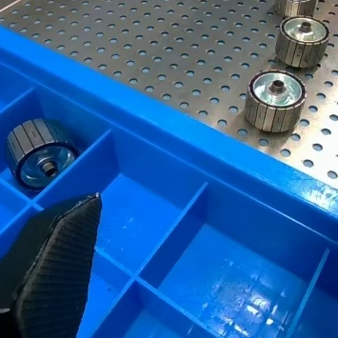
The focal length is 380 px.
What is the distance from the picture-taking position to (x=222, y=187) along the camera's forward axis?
0.506 feet

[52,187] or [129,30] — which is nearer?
[52,187]

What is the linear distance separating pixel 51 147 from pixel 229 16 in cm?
20.0

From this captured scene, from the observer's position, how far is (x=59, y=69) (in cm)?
17.6

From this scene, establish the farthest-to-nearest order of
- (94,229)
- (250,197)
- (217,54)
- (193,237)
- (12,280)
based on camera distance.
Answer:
(217,54)
(193,237)
(250,197)
(94,229)
(12,280)

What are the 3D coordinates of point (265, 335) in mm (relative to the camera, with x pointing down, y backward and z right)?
(70, -158, 41)

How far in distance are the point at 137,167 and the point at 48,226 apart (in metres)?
0.11

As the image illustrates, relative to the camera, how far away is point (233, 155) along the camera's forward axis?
0.466 feet

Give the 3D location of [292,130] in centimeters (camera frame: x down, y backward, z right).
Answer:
(-2.5, -23.7, 8.0)

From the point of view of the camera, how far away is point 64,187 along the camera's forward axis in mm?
169

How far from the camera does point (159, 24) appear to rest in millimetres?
303

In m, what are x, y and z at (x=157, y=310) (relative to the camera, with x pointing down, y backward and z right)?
(0.056, -0.151, -0.004)

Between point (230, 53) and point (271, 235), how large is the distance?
0.553 feet

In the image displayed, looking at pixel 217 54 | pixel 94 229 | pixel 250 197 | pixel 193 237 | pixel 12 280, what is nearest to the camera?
pixel 12 280

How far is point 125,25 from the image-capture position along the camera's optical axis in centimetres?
30.4

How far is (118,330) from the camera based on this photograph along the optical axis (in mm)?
150

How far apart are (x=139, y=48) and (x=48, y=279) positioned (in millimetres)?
243

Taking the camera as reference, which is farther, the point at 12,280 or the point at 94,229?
the point at 94,229

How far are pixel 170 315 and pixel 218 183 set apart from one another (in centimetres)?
5.4

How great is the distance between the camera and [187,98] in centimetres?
25.5

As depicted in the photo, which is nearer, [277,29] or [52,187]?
[52,187]

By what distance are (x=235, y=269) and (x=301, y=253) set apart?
34 millimetres

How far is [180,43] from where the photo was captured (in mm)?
288
